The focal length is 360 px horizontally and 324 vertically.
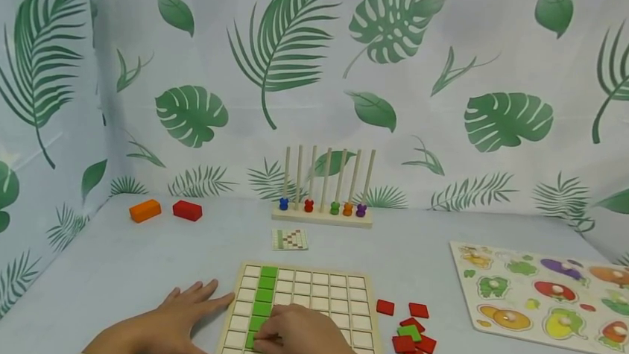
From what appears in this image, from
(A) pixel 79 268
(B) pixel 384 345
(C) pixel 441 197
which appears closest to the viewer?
(B) pixel 384 345

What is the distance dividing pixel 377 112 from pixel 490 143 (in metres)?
0.235

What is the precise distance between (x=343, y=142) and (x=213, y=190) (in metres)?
0.314

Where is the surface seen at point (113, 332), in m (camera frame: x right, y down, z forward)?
(-0.243, 0.210, 0.396)

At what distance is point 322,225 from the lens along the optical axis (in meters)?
0.755

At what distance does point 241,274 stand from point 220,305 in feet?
0.290

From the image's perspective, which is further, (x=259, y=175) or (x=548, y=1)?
(x=259, y=175)

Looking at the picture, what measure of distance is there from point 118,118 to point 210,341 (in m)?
0.522

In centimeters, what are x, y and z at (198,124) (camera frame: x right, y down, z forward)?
(-23.6, -11.9, 70.8)

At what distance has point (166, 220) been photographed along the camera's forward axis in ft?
2.371

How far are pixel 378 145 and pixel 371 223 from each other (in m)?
0.175

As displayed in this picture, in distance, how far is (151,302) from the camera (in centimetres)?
52.7

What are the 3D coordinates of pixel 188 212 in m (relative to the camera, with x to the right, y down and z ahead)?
(-0.268, 0.083, 0.733)

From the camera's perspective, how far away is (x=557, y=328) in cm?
57.4

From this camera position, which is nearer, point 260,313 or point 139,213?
point 260,313

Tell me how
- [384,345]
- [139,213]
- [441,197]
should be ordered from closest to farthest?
[384,345], [139,213], [441,197]

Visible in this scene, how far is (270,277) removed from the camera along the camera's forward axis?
597mm

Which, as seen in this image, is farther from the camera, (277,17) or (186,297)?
(277,17)

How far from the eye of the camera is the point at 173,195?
80.8cm

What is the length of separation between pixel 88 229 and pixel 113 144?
0.211m

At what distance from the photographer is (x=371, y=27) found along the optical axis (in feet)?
2.019

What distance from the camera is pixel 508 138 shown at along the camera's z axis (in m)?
0.754

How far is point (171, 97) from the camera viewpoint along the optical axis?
66.8 centimetres
